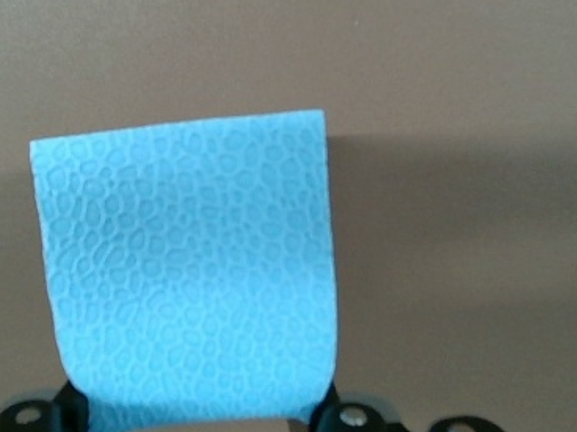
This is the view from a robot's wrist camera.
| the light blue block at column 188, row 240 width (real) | 6cm. |
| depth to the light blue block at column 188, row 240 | 12cm. |
